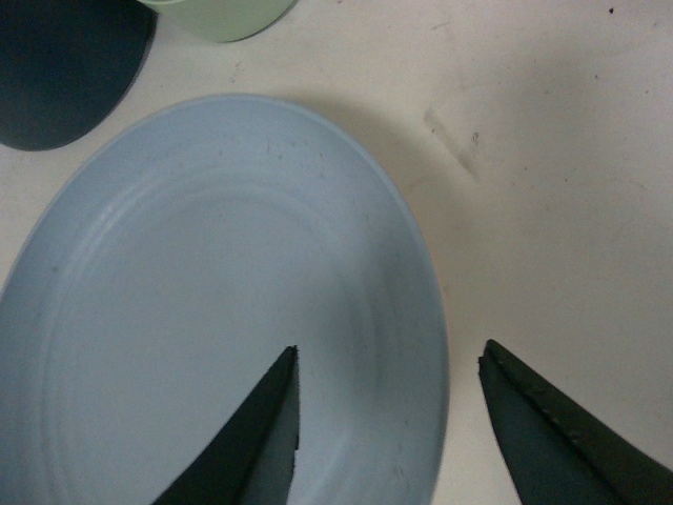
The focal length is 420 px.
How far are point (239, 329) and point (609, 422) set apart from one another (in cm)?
14.9

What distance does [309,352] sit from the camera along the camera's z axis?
176mm

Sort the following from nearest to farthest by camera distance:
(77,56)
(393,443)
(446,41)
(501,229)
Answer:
1. (393,443)
2. (501,229)
3. (446,41)
4. (77,56)

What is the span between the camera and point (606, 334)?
0.15 m

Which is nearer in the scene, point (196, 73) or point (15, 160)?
point (196, 73)

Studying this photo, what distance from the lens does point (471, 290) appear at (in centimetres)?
17.0

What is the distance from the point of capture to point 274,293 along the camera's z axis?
18.7 cm

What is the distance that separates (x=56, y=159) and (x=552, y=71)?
11.85 inches

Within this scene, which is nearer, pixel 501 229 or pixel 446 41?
pixel 501 229

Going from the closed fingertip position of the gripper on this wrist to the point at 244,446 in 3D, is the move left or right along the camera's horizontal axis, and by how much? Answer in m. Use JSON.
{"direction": "left", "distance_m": 0.023}

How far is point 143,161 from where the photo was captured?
218mm

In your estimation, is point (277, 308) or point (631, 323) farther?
point (277, 308)

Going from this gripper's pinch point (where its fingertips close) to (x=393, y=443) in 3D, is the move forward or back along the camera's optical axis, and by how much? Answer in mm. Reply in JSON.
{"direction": "forward", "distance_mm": 48}

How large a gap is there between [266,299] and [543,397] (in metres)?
0.13

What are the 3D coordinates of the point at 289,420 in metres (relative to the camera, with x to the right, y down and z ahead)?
(-0.010, 0.035, 0.090)

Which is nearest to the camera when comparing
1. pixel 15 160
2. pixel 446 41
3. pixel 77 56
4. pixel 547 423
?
pixel 547 423

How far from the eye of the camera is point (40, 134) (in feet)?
0.86

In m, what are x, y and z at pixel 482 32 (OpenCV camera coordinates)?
(0.067, -0.105, 0.193)

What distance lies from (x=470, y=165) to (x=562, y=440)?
134 mm

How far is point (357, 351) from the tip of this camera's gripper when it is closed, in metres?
0.07

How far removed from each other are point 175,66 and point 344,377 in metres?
0.21

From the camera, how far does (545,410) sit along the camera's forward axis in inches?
2.93

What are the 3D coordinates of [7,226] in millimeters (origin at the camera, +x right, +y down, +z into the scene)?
(-225, -21, 283)

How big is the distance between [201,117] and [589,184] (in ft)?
0.57

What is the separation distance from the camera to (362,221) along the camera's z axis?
0.565 ft

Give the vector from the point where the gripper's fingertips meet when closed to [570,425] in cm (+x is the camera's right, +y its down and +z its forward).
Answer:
(3.2, 0.6, -3.0)

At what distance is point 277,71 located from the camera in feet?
0.74
